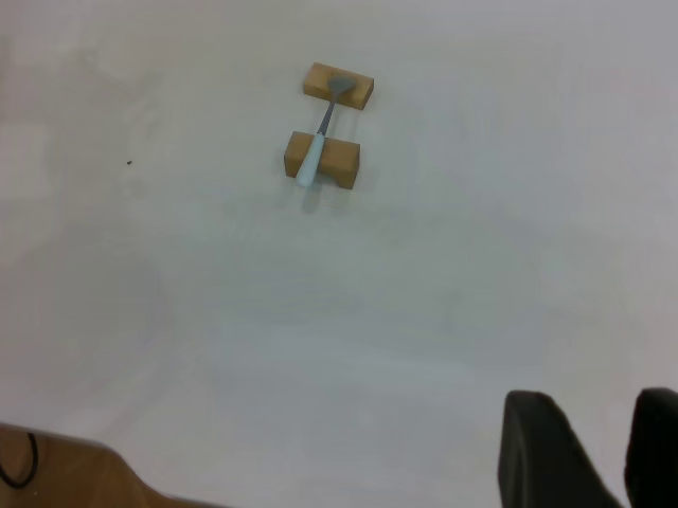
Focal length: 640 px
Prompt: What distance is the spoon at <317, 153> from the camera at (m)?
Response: 0.546 m

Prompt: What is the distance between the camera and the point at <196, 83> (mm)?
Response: 629 mm

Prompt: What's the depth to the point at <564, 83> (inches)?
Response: 24.7 in

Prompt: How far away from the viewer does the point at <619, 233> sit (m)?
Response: 0.542 m

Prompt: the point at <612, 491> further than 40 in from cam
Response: no

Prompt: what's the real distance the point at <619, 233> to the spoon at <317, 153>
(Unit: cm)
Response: 26.1 cm

